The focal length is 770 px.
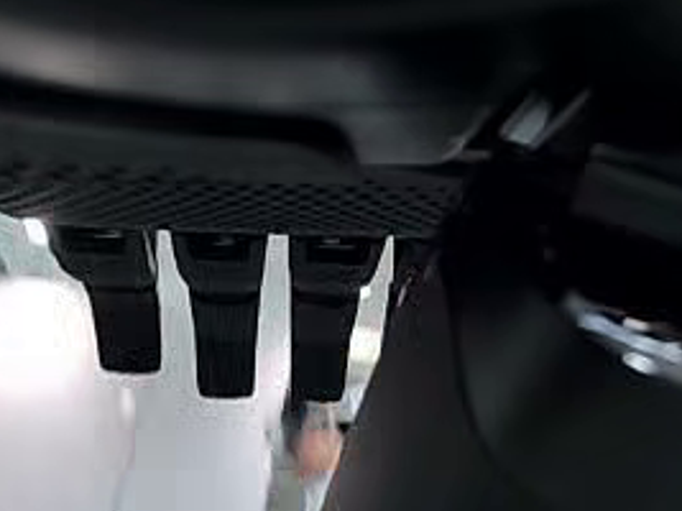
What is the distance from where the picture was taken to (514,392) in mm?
64

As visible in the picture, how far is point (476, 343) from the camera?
0.220ft

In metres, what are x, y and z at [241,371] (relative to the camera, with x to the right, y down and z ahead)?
(-0.020, 0.023, 0.150)

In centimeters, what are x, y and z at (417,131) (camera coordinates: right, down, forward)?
(0.6, -0.9, 6.4)

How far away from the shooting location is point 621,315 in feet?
0.21

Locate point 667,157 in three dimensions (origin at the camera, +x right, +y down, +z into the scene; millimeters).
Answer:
(25, -7, 62)

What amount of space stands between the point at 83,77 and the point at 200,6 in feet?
0.04

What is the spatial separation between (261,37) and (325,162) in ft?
0.04

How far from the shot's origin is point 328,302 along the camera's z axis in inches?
5.85

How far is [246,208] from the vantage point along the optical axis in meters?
0.09

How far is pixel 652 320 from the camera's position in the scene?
0.209ft

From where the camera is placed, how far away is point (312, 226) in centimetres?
9.2

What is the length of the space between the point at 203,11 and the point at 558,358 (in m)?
0.04

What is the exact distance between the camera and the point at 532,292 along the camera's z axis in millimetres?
63

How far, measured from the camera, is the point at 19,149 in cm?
6.5

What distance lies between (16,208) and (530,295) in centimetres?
5.5
